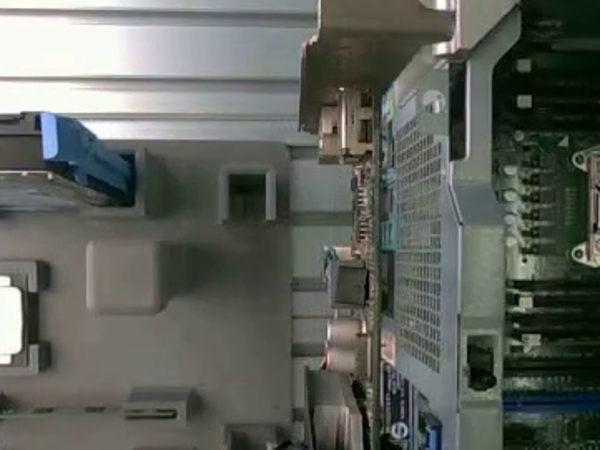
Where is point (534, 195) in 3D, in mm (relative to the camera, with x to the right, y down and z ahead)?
(138, -17, 385)

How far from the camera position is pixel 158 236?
1.274ft

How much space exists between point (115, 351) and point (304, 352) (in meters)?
0.11

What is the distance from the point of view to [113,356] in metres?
0.38

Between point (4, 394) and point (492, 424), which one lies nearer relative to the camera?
point (492, 424)

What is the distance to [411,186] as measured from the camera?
0.31 meters

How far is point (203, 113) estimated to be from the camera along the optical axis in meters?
0.40

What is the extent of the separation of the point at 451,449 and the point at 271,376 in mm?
169

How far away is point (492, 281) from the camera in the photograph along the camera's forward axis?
23.2 cm

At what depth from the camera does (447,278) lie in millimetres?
246

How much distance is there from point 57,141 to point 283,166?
18.2 cm

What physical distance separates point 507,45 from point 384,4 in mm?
154

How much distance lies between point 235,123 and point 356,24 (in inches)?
11.42

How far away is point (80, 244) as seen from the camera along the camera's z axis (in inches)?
15.13

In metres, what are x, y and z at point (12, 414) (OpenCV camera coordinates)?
(-0.161, 0.106, 0.360)

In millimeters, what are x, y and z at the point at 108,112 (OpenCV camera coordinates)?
(-113, -67, 396)

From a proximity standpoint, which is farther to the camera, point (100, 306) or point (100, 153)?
point (100, 153)

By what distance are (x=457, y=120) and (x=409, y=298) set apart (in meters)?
0.10

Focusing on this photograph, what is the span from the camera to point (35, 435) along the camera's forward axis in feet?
1.24

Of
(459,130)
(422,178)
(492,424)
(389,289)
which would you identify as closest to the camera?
(492,424)

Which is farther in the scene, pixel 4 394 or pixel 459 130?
pixel 4 394

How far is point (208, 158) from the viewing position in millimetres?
393

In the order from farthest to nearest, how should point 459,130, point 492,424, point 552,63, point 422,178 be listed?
point 552,63
point 422,178
point 459,130
point 492,424
